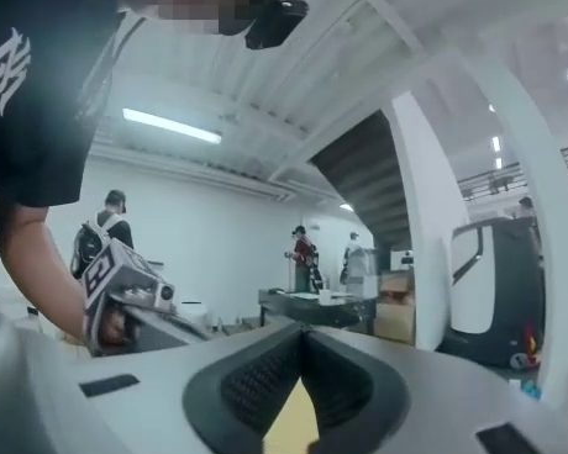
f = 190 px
<question>distance camera point 156,252
[A] 0.64 m [B] 2.53 m [C] 1.27 m</question>
<answer>B</answer>
<question>Out of point 266,188 and point 284,151, which is closer in?
[A] point 284,151 [B] point 266,188</question>
<answer>A</answer>
<question>Depth reading at point 145,254?
[A] 1.20 m [B] 1.71 m [C] 2.43 m [D] 0.85 m</question>
<answer>C</answer>
<question>Is point 232,174 less than 4 m from the camera?
[A] Yes [B] No</question>
<answer>A</answer>
<question>What's the camera depth reading for point 190,227?
[A] 5.60 m [B] 2.87 m [C] 1.47 m</question>
<answer>B</answer>
<question>Along the viewing direction, how far away is point 385,246?
[A] 0.52 m [B] 1.75 m [C] 0.96 m [D] 3.19 m</question>
<answer>D</answer>
<question>I'm wondering how far point 145,254 is from point 190,227.
[A] 0.81 m [B] 0.57 m [C] 0.40 m</question>
<answer>A</answer>
